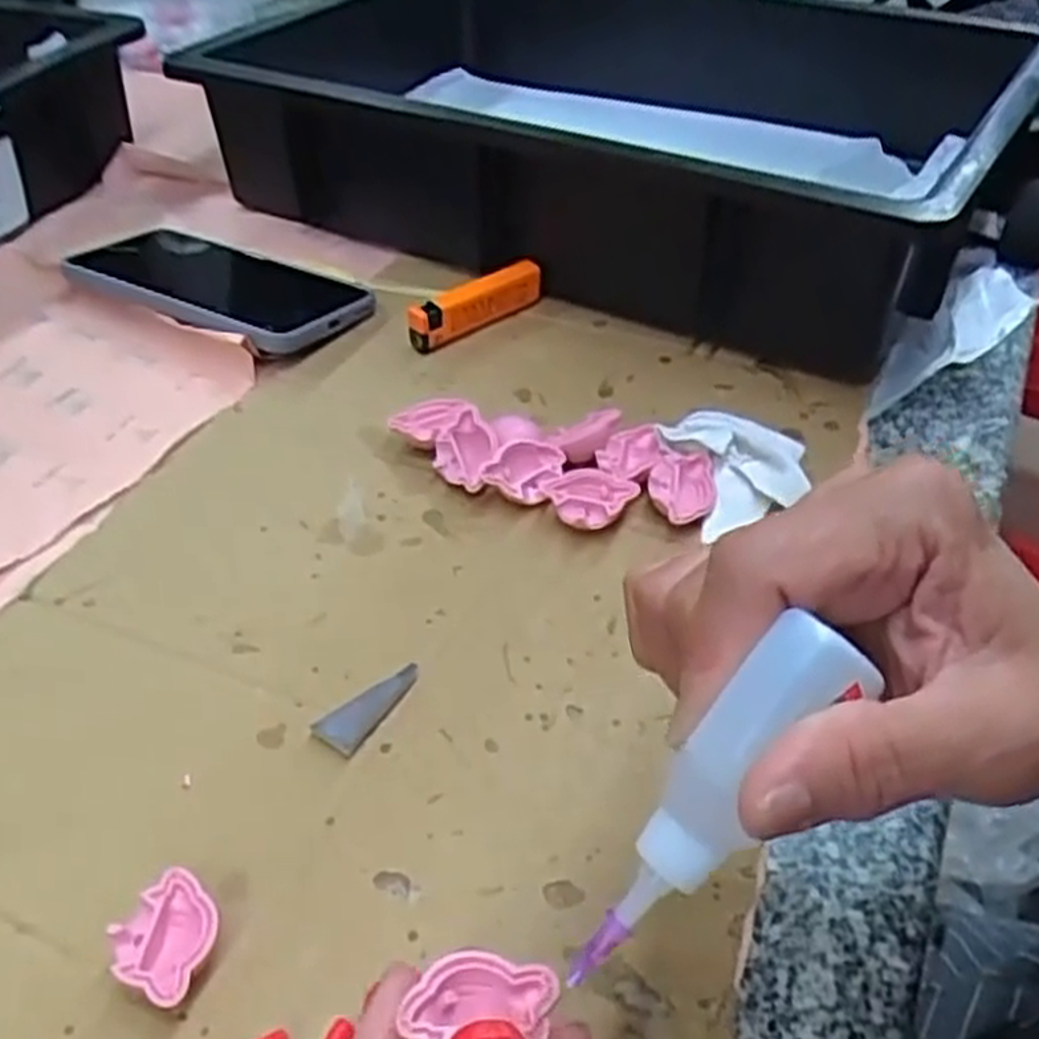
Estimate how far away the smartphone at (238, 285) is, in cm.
51.2
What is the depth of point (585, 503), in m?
0.40
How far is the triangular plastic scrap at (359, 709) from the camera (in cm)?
34.7
